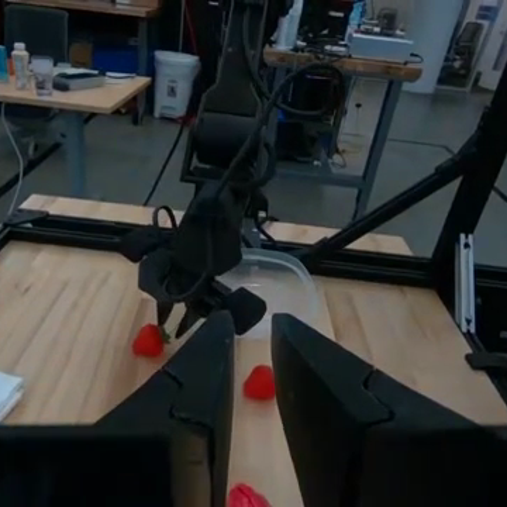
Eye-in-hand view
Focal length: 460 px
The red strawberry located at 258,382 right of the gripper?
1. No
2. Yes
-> 2. Yes
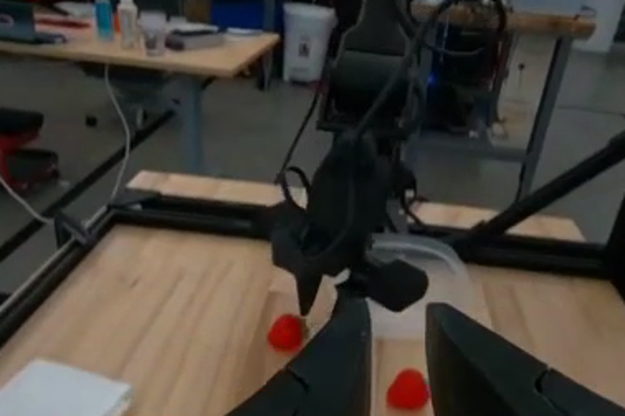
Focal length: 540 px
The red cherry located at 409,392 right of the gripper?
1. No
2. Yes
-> 2. Yes
